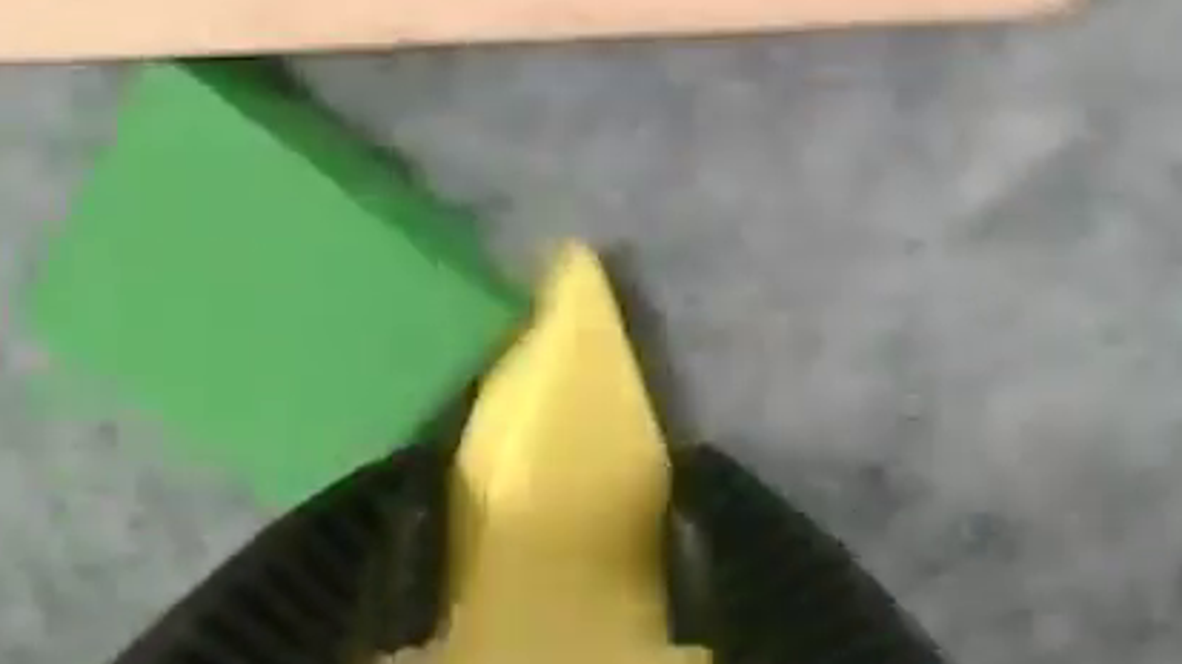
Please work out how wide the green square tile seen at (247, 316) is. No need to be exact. about 0.04 metres
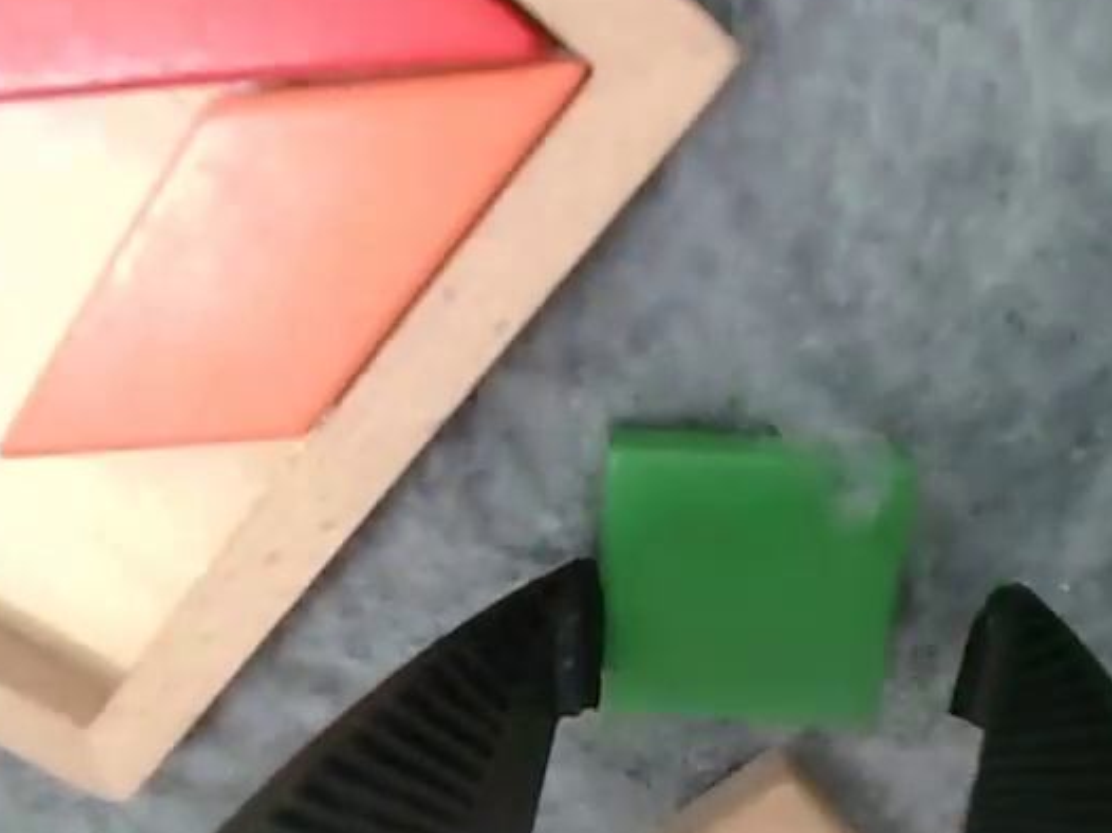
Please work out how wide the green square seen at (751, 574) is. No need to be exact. about 0.04 metres
